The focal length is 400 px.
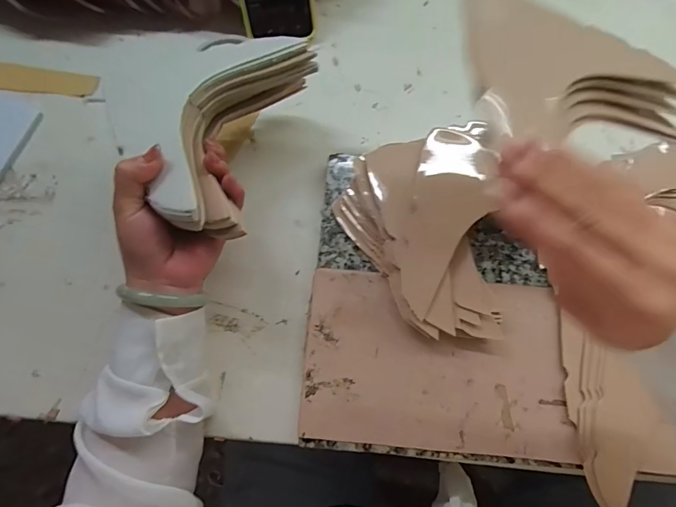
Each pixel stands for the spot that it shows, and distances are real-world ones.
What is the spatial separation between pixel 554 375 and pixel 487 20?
0.29 metres

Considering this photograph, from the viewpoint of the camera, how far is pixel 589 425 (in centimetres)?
32.3

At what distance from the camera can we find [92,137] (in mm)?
465

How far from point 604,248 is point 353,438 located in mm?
246

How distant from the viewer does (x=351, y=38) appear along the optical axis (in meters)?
0.49

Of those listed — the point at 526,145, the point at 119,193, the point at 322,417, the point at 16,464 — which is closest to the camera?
the point at 526,145

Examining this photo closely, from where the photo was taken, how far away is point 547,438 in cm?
32.8

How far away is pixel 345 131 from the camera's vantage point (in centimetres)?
45.2

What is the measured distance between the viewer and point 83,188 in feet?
1.60

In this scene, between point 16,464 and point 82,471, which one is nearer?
point 82,471

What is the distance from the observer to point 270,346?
389 mm

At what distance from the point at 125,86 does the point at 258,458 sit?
46.9 centimetres

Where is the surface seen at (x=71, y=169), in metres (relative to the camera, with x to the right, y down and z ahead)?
(-0.294, -0.093, 0.458)

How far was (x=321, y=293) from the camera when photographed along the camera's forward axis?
37.3 cm

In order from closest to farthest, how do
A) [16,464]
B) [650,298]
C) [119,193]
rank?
[650,298], [119,193], [16,464]

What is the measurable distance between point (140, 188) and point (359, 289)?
19.6 centimetres

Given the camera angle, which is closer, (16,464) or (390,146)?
(390,146)

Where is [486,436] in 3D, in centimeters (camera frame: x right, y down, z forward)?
(12.5, 15.4, 33.2)

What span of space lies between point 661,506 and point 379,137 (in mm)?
477

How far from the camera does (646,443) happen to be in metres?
0.31

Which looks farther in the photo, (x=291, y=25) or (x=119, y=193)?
(x=291, y=25)

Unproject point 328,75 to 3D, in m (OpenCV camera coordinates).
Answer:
(-0.010, -0.208, 0.472)
